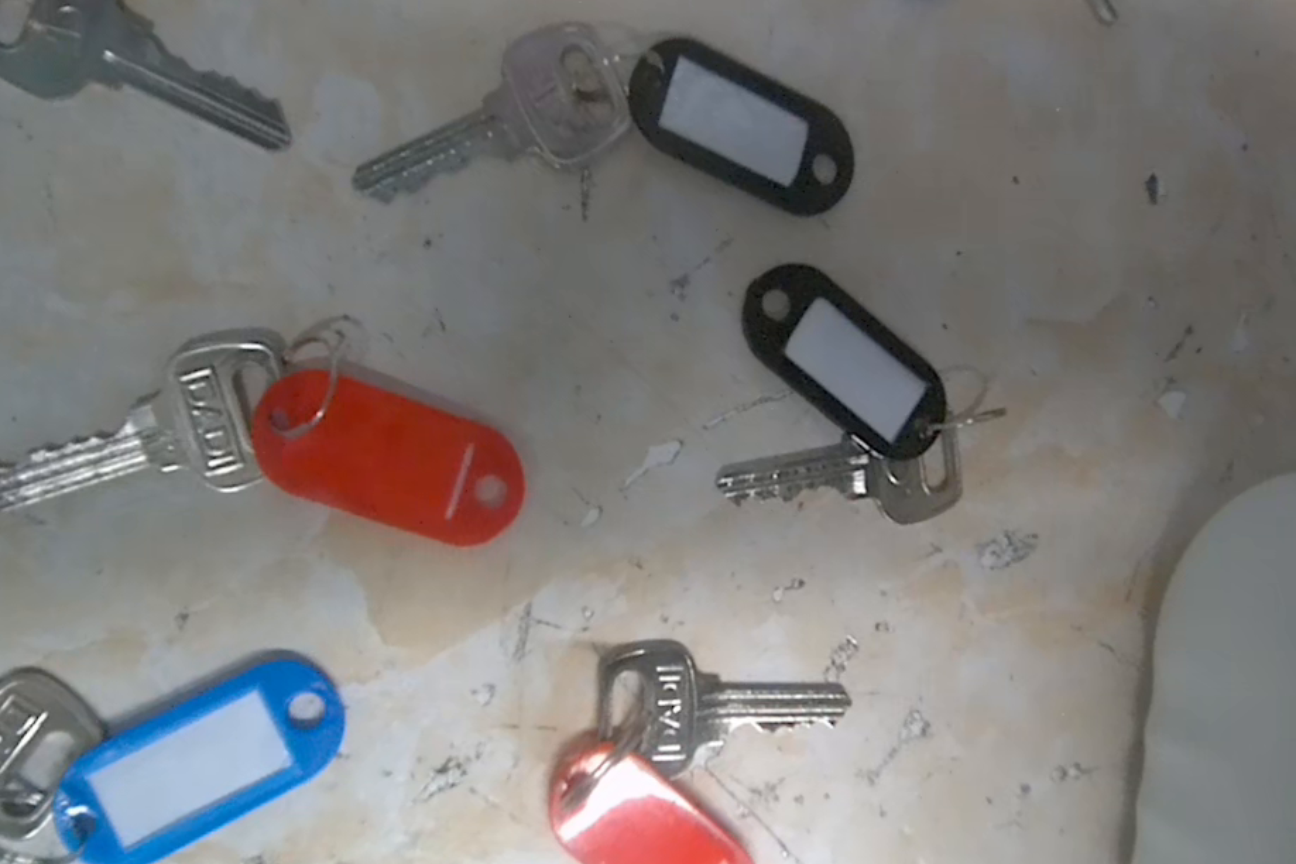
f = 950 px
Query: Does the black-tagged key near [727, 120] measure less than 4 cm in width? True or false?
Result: True.
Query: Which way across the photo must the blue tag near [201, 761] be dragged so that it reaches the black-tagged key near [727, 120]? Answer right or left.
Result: right
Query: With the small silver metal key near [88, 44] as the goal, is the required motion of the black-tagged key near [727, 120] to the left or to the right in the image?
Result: left
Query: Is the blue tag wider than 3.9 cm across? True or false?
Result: False.
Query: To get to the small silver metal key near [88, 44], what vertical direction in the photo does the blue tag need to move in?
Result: up
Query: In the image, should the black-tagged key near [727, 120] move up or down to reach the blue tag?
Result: down
